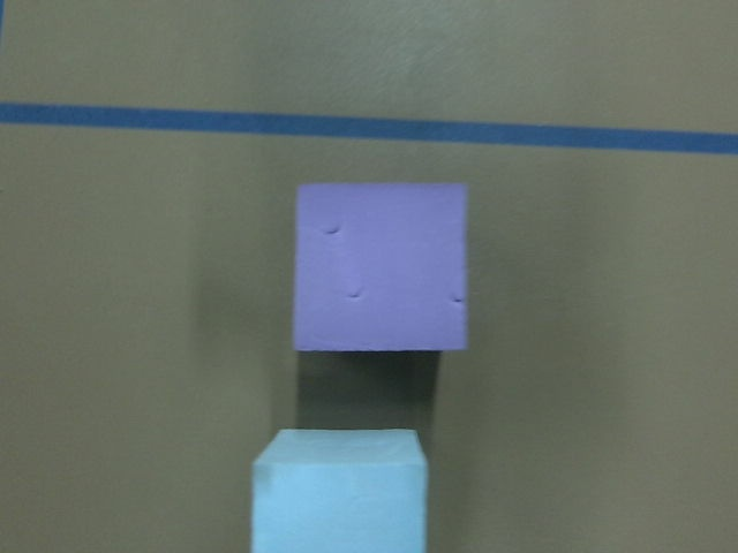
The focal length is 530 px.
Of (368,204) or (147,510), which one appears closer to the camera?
(368,204)

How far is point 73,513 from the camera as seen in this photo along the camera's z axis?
26.1 cm

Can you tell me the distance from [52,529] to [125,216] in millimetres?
159

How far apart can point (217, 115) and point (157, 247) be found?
0.244ft

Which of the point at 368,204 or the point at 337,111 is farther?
the point at 337,111

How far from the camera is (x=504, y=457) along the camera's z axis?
263mm

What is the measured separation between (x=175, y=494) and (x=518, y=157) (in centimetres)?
24.3

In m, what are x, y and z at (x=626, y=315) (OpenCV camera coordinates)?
(0.130, 0.020, 0.268)

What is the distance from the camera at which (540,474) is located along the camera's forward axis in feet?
0.86

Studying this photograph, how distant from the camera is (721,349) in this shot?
0.867 feet

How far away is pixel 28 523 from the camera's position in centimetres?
26.0

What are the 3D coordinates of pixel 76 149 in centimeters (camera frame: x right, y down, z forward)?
(-15.1, -6.5, 27.4)

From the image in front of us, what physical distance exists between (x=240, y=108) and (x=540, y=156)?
6.18 inches

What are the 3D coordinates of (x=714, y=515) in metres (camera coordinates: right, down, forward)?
(0.169, 0.118, 0.259)

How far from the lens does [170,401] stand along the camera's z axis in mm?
265

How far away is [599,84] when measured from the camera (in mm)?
276

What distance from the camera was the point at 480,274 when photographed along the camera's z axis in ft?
0.89

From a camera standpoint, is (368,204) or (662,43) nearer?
(368,204)

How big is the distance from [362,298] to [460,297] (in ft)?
0.13

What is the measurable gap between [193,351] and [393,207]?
0.13 m

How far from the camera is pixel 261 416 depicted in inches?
10.42
